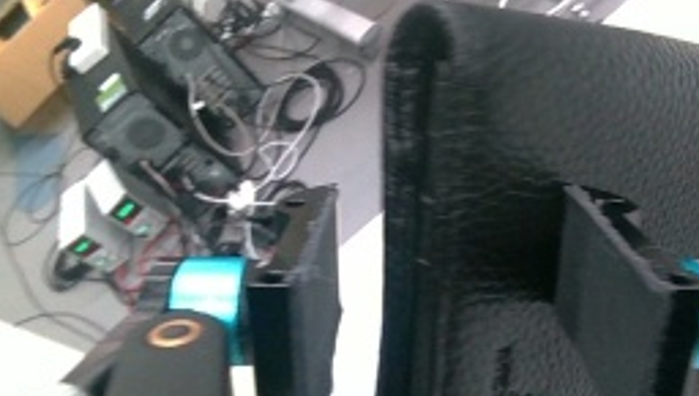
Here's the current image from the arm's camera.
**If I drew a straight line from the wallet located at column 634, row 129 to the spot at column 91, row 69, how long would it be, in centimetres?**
145.5

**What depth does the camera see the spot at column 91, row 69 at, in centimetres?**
139.2

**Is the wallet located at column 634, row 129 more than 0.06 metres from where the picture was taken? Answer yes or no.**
Yes.

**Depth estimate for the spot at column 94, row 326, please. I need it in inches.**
64.3

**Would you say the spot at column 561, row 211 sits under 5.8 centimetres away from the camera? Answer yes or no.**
No.

